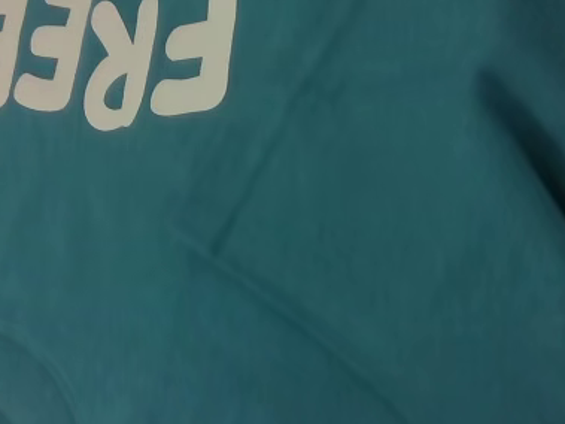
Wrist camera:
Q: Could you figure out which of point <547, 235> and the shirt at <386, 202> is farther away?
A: The shirt at <386, 202> is farther.
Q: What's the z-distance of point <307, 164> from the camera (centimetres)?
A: The camera is 26.9 centimetres from point <307, 164>.
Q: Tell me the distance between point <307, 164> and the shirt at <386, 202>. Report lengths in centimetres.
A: Roughly 3.1 centimetres in a straight line.
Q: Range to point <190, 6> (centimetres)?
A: Roughly 31.2 centimetres from the viewpoint.
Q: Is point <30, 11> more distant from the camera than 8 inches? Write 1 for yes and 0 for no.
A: 1
